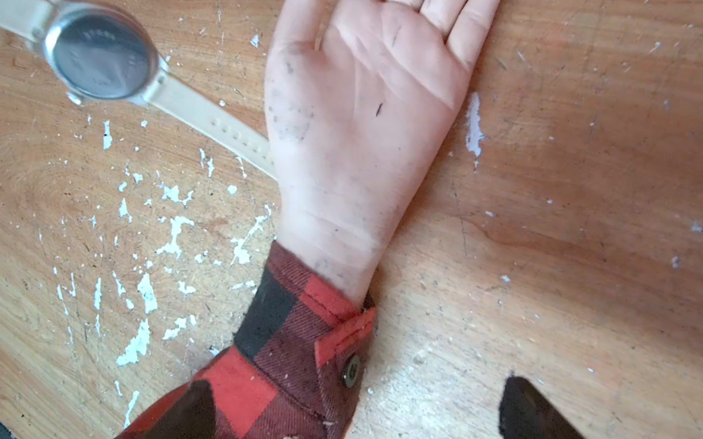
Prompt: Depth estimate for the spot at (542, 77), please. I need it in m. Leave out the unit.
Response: 0.164

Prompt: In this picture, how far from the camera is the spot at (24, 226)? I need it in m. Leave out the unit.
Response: 0.314

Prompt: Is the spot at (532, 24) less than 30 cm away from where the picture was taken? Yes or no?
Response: yes

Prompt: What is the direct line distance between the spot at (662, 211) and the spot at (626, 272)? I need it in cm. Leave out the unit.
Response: 2.6

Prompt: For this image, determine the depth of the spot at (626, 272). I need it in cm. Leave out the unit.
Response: 15.4

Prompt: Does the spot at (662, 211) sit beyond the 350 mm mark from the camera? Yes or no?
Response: no

